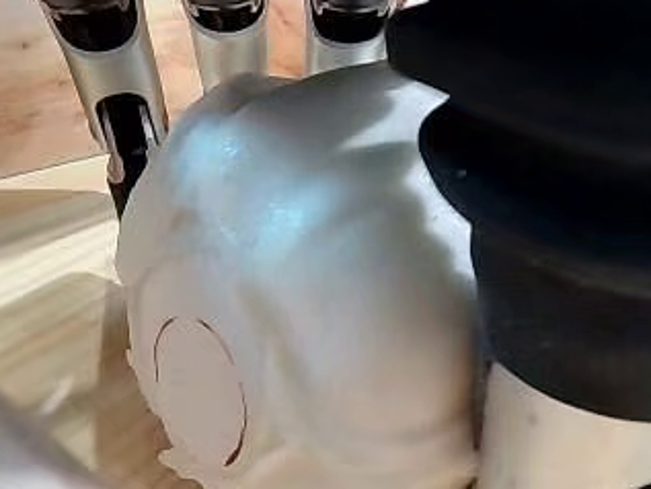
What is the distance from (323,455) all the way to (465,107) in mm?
50

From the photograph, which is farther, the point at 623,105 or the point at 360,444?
the point at 360,444

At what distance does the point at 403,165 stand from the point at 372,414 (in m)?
0.035

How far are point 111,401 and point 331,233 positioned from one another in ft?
0.244

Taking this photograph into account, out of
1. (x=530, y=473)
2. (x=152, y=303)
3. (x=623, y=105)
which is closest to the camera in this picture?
(x=623, y=105)

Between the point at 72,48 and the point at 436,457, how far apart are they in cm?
10.1

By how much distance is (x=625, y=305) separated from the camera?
62 mm

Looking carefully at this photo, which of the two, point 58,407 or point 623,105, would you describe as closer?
point 623,105

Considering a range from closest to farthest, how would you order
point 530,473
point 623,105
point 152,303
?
point 623,105 < point 530,473 < point 152,303

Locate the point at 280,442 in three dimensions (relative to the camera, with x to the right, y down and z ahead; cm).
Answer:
(-0.7, 2.9, 8.7)

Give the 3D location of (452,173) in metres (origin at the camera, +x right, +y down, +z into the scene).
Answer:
(0.013, -0.007, 0.066)

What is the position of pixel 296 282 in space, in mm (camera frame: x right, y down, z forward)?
(-4, 5, 87)

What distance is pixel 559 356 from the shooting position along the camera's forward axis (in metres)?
0.067

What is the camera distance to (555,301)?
0.214ft

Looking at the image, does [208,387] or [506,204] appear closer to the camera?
[506,204]

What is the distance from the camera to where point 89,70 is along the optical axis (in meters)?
0.128

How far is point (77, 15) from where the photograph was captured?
0.377ft

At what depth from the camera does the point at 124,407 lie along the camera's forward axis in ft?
0.426

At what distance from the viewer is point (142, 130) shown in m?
0.138

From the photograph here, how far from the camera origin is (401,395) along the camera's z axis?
84 millimetres

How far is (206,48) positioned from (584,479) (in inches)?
4.47

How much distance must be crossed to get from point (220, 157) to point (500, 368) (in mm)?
56

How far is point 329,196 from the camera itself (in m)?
0.088
